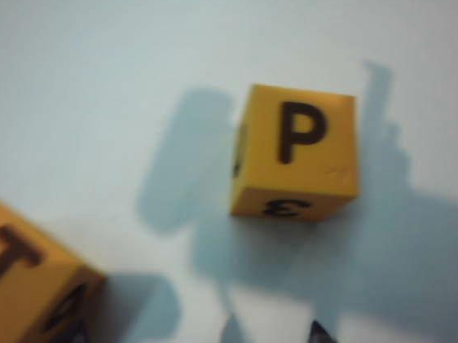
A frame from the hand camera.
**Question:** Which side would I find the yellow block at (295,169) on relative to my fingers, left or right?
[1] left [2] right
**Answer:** 2

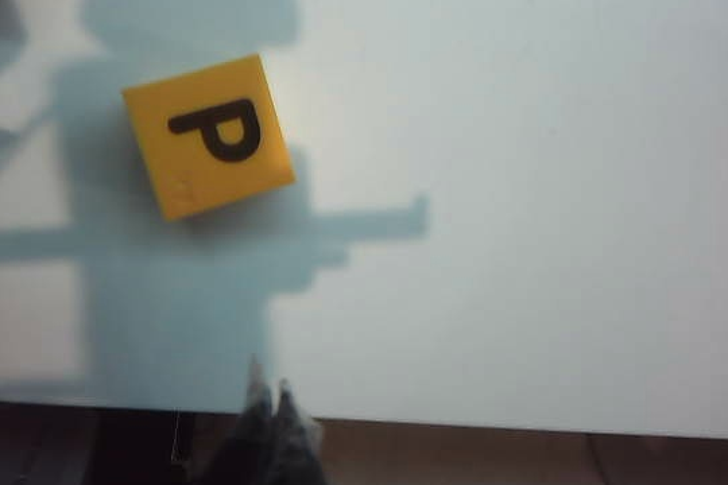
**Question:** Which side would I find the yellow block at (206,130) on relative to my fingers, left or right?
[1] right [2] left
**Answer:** 2

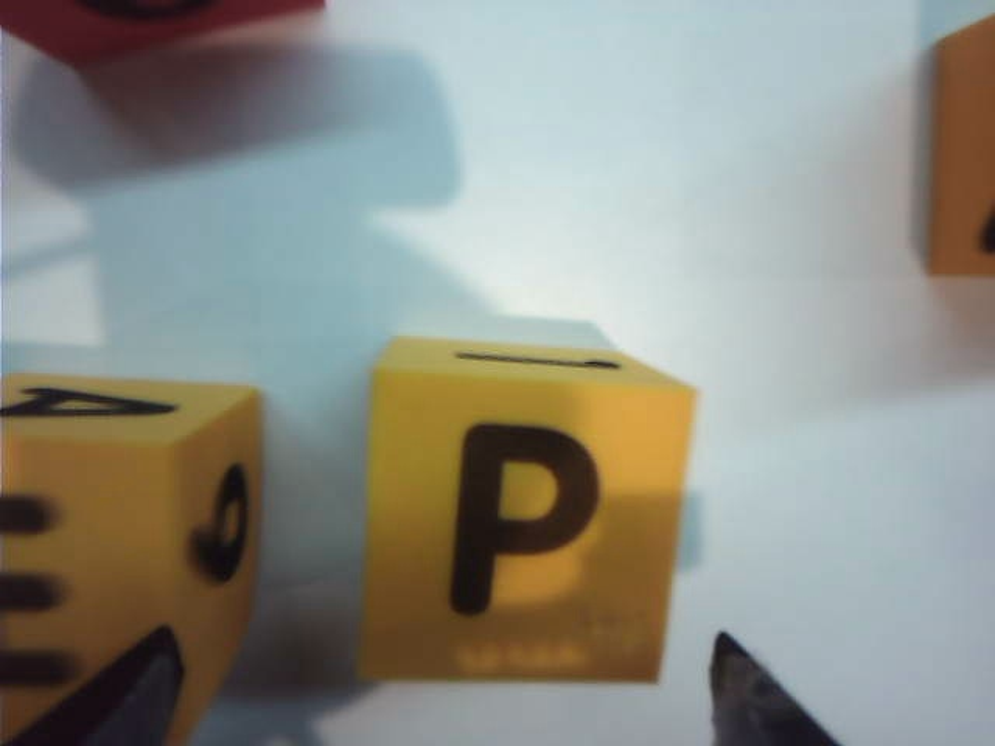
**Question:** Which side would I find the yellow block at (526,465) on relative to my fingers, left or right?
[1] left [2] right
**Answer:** 2

